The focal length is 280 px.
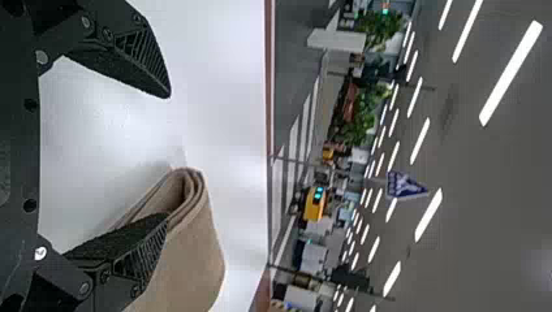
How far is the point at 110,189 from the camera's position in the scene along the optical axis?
0.771 ft

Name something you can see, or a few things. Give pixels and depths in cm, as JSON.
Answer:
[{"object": "towel", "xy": [189, 263], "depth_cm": 30.3}]

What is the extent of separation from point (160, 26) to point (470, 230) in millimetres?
4261

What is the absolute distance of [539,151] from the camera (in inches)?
102.62

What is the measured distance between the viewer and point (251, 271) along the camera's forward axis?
2.618 feet

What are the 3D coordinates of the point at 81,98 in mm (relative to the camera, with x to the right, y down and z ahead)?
(-134, -39, 193)

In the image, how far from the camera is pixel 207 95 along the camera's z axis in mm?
355

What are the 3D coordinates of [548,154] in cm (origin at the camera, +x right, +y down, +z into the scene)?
(243.0, -0.7, 249.2)

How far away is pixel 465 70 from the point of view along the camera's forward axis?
478.5cm

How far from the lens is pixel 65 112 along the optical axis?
184 millimetres

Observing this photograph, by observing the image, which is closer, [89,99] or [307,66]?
[89,99]

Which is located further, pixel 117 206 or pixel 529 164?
pixel 529 164

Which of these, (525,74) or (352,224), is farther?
(352,224)

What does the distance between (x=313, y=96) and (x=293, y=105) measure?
5.529ft

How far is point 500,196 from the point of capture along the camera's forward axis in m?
3.05

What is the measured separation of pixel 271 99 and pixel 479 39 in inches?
145.56

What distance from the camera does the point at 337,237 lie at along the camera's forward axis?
8.58 meters

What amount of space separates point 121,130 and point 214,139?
0.17 m
